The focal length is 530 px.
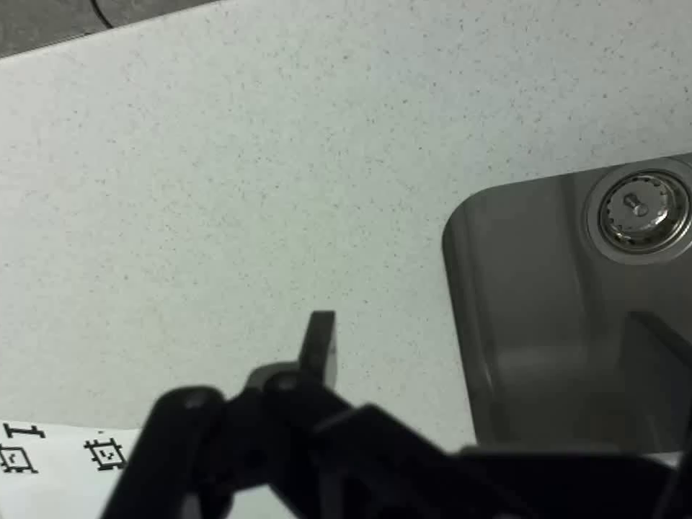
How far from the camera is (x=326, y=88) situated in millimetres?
350

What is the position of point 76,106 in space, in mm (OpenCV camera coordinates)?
(-190, -109, 386)

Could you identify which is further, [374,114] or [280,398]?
[374,114]

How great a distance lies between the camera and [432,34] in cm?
32.5

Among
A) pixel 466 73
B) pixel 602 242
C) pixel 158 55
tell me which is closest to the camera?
pixel 466 73

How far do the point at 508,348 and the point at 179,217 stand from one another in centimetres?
37.7

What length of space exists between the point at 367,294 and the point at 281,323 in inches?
3.06

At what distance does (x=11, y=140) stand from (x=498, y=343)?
0.49m

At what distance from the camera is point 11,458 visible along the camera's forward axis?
569mm

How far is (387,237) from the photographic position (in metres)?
0.39

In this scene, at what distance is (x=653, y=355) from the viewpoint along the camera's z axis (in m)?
0.14

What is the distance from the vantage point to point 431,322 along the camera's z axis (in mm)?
414

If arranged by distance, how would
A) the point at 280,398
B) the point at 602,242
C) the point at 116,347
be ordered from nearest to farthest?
1. the point at 280,398
2. the point at 116,347
3. the point at 602,242

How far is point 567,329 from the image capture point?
573mm

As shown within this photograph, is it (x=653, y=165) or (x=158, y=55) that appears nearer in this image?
(x=158, y=55)

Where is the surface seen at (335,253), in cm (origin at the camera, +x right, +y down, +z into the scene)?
(-0.8, -0.5, 40.2)

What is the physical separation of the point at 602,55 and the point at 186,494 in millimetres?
333

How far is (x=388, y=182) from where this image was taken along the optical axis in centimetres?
37.1

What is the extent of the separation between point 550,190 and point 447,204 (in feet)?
0.62

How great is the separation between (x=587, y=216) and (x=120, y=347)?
0.46 meters

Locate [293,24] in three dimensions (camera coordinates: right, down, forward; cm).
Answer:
(-3.3, -14.8, 33.7)

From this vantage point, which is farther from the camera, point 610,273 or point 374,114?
point 610,273

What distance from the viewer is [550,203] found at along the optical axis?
515 millimetres
